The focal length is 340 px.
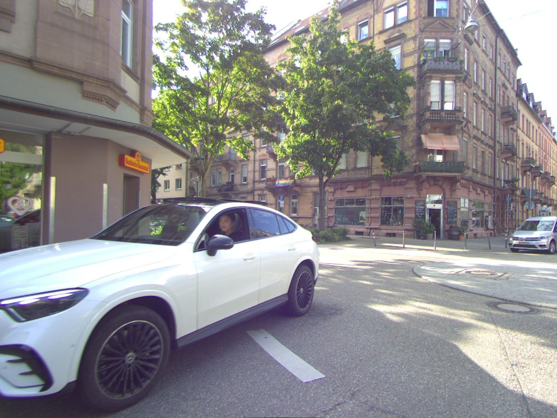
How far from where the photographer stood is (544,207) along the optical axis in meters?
50.4

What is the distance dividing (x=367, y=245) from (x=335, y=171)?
8191 millimetres

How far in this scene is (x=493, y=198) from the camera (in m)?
32.1

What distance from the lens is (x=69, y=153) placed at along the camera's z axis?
734cm

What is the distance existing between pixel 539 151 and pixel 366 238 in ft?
151

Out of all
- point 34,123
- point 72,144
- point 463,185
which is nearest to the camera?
point 34,123

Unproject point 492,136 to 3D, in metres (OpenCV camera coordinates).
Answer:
(20.23, -6.56, 32.06)

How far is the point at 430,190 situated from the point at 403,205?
217 centimetres

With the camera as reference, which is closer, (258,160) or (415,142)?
(415,142)

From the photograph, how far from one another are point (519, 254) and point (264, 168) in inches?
1019

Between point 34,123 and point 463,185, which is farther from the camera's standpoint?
point 463,185

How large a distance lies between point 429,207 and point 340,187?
7665 millimetres

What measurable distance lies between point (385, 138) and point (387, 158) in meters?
1.83

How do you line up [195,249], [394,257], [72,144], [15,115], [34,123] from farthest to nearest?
[394,257]
[72,144]
[34,123]
[15,115]
[195,249]

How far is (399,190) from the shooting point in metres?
25.4

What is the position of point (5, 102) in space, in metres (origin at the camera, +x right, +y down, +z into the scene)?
(-4.48, -1.67, 5.74)

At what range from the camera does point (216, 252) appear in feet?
11.8

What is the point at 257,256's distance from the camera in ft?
13.4

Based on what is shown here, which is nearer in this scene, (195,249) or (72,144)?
(195,249)

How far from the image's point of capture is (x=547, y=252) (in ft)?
49.8

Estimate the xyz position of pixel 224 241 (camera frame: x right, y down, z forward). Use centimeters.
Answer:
(-56, 33, 360)

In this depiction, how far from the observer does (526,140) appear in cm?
4507

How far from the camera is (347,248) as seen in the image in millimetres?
15418
